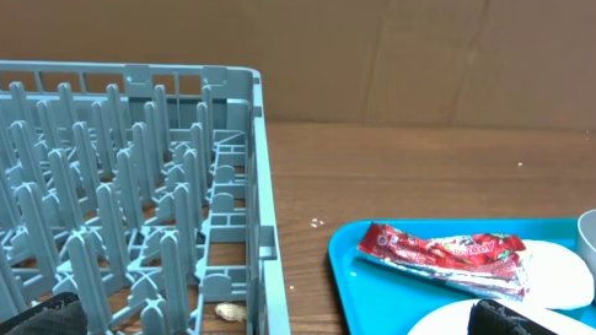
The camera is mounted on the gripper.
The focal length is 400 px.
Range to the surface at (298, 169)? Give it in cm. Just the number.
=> 49.2
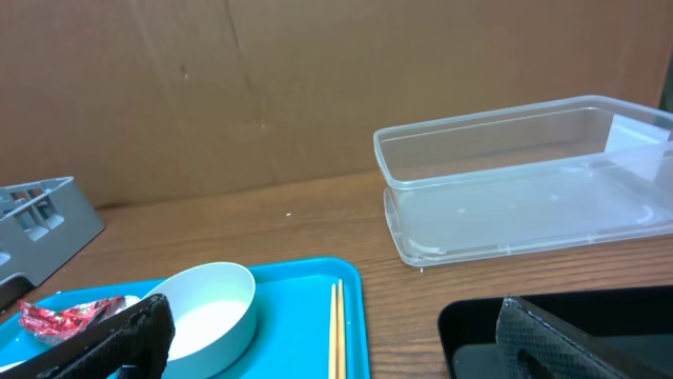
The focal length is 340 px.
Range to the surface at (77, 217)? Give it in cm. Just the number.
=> 56.4
